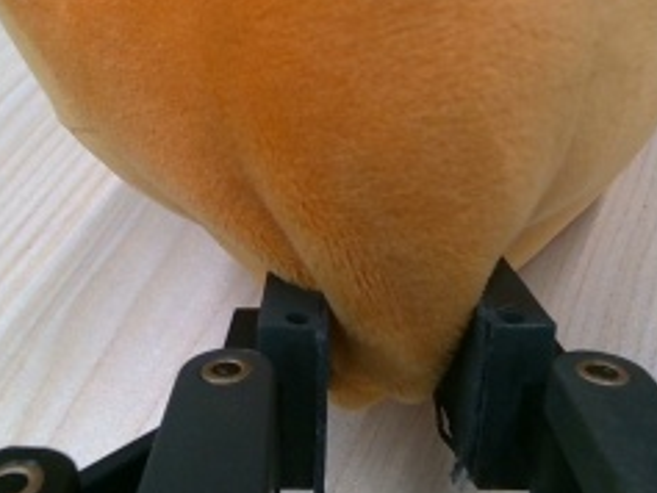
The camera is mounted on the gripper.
### Given the point at (286, 128) and the point at (101, 195), return the one farther from the camera.
The point at (101, 195)

### Depth to the point at (128, 112), please. A rough figure will do.
~77 millimeters

### Could you estimate how far the point at (314, 366) is from the camera? A rough figure will do.
~76 millimeters

